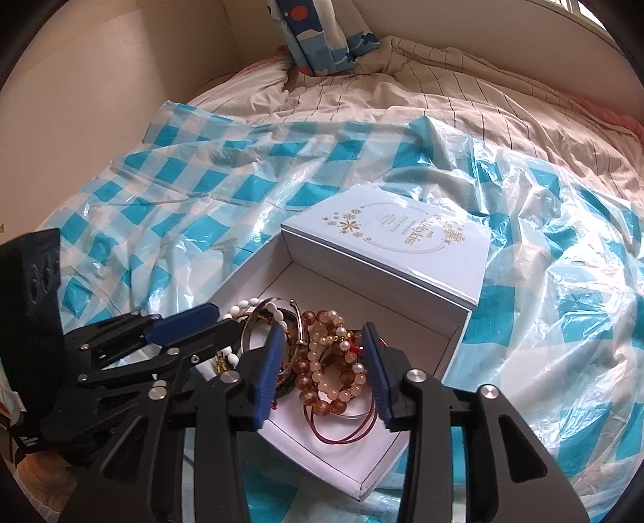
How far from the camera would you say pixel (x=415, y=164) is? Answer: 30.5 centimetres
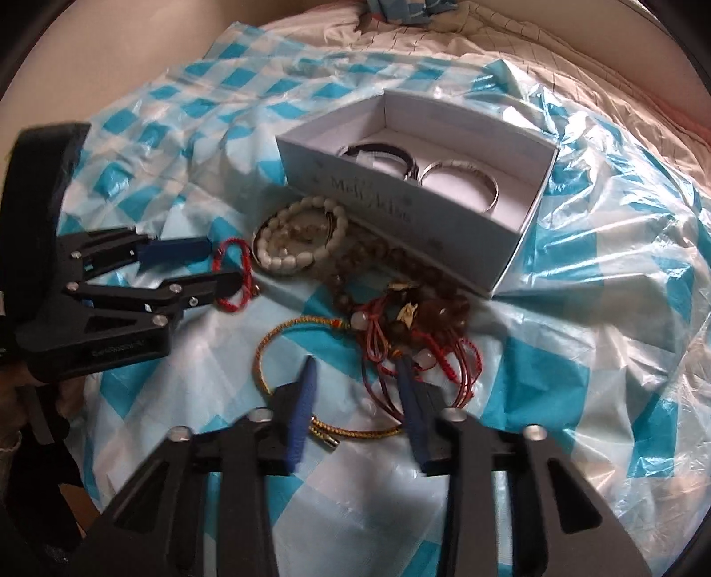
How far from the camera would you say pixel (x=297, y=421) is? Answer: 7.8 centimetres
